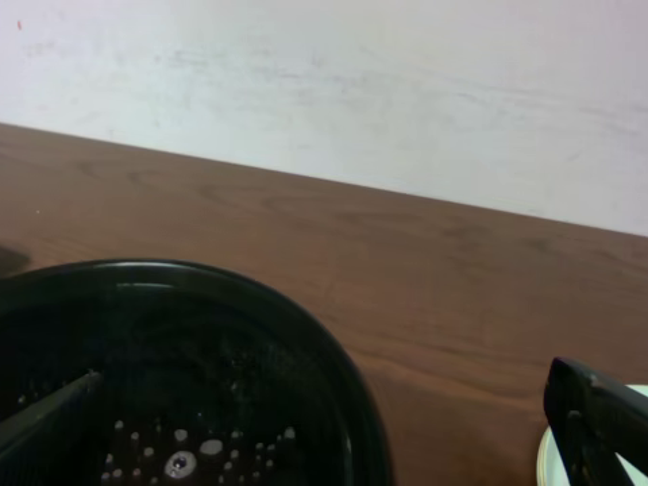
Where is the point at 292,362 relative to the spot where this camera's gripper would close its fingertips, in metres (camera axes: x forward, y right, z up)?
(0.223, -0.021, -0.052)

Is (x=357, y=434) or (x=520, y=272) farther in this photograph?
(x=520, y=272)

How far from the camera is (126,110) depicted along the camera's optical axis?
660mm

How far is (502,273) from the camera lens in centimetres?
45.0

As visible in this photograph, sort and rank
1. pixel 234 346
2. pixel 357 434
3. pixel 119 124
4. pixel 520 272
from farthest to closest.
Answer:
pixel 119 124
pixel 520 272
pixel 234 346
pixel 357 434

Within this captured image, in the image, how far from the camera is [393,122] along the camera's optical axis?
564mm

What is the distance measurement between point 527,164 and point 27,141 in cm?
73.5

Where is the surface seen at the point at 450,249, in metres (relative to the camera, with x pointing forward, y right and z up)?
(0.482, 0.138, -0.007)

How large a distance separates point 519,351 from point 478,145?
0.290 m

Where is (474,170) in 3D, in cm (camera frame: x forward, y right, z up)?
(56.5, 19.4, 9.3)

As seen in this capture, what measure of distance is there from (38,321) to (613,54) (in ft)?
2.012

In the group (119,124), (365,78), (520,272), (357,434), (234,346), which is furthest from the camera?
(119,124)

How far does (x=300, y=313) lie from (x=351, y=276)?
0.095 metres

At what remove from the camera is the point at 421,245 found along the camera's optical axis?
0.486 m

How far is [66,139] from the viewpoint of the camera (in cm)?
69.5

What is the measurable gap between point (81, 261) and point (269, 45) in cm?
34.8

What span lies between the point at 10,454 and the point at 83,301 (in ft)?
1.073

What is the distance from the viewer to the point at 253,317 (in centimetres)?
34.6

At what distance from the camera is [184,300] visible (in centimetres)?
36.1

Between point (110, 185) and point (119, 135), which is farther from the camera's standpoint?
point (119, 135)

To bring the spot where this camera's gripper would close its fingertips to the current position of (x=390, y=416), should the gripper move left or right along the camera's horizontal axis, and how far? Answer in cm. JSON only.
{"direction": "right", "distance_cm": 4.6}

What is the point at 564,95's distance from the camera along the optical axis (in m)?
0.502

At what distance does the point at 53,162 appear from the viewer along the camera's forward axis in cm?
61.1

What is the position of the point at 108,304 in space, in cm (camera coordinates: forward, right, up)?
(35.4, -17.6, -5.0)

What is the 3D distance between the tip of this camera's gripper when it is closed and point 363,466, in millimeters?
187

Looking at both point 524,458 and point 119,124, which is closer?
point 524,458

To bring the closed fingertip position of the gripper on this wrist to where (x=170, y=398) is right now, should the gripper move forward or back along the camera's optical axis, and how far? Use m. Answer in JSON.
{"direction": "forward", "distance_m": 0.189}
